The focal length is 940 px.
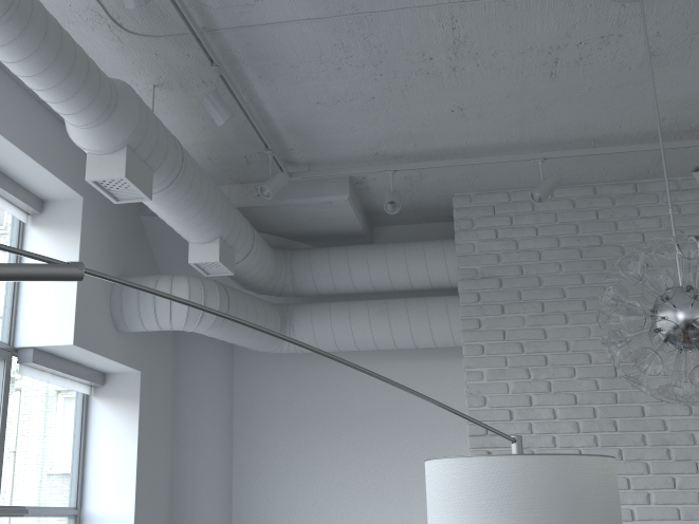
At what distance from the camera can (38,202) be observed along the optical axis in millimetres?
4764

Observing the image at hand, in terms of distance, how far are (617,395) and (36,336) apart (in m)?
3.14

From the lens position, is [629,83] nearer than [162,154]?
No

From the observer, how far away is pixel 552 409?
5374mm

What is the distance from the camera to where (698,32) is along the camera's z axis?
12.8ft

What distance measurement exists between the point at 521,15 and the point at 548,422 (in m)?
2.53

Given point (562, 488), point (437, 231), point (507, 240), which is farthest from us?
point (437, 231)

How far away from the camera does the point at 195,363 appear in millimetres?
6101

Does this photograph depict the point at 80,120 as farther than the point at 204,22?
No

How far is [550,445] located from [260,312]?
5.89 feet

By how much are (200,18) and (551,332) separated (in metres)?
2.88

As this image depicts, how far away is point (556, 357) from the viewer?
5437mm

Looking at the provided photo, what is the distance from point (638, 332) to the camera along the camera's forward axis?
3282 mm

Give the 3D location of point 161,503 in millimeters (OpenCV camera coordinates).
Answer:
(-1141, 1460, 5707)

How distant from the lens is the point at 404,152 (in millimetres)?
5105

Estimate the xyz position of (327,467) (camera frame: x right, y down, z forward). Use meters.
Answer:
(-0.15, 1.31, 6.07)

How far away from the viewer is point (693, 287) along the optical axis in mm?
2936

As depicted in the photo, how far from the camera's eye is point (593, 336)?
5447mm

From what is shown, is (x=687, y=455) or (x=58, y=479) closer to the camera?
(x=687, y=455)

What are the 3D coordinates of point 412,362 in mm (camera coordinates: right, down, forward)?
(405, 649, 6152)

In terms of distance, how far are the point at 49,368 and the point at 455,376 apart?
2.58 metres

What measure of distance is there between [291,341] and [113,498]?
396 centimetres

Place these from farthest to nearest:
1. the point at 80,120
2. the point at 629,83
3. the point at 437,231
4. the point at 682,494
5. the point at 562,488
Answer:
the point at 437,231 → the point at 682,494 → the point at 629,83 → the point at 80,120 → the point at 562,488
